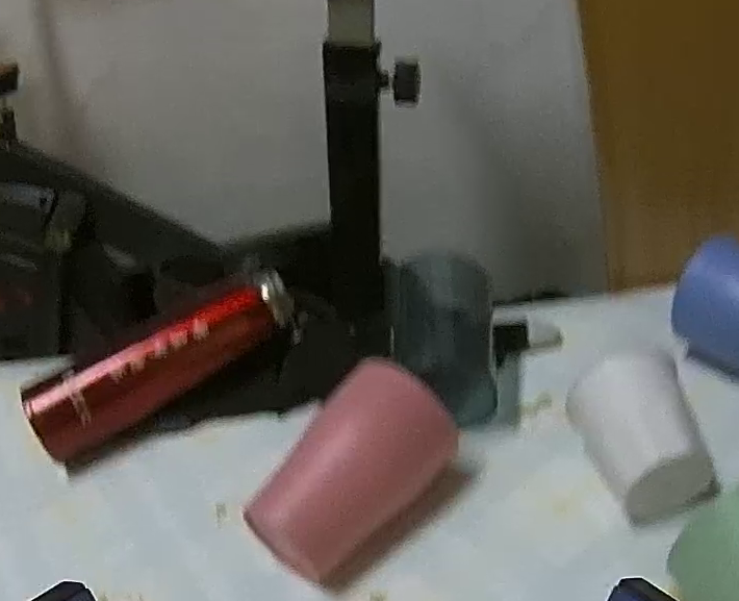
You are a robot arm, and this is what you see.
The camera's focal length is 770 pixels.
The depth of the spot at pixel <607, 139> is 48.9 cm.
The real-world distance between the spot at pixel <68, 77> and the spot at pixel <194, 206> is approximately 29.4 cm.
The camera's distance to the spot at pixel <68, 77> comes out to 111.4 cm.
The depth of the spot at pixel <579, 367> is 46.9 cm.
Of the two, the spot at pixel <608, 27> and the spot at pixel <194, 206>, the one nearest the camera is the spot at pixel <608, 27>.
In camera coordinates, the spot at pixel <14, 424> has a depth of 56.4 cm.
